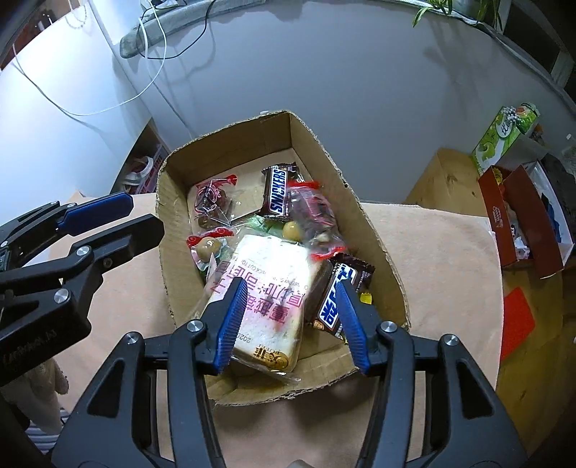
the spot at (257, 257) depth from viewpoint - 0.181m
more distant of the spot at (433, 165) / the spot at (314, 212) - the spot at (433, 165)
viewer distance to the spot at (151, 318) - 0.210m
